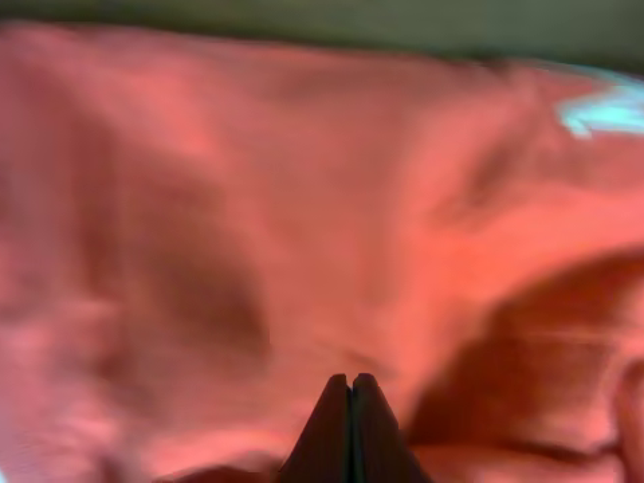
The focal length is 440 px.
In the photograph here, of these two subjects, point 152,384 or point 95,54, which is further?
point 152,384

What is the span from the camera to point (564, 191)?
127 millimetres

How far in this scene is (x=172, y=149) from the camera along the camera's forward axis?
121 mm

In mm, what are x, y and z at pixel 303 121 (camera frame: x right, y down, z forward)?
(-5, -33, 121)

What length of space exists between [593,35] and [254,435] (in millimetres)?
165

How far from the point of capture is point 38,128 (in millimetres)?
116

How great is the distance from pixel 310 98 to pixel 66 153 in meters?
0.066

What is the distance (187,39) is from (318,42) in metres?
0.034

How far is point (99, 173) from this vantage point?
0.122 m

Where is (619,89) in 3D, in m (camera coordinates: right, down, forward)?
(0.089, -0.046, 0.122)

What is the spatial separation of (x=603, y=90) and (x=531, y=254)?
0.175 ft

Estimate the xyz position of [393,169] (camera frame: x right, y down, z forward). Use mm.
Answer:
(21, -21, 124)

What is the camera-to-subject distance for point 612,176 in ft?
0.414

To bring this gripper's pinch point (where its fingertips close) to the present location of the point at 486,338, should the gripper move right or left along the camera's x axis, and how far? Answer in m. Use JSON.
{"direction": "right", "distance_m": 0.050}

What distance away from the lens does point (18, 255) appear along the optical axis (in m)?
0.123

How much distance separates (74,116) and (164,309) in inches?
2.24

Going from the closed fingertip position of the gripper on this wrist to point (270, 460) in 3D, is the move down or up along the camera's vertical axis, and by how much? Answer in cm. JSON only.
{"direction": "down", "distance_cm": 3.8}

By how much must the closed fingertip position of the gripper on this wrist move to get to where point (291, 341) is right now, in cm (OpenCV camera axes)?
(-1.6, -0.3, 4.3)

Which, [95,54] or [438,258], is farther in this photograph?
[438,258]

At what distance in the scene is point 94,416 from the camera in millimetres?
135

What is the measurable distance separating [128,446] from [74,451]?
1.5 cm

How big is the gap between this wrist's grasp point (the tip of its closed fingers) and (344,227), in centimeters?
5.1

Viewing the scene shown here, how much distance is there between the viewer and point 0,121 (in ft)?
0.376

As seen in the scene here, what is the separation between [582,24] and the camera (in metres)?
0.126
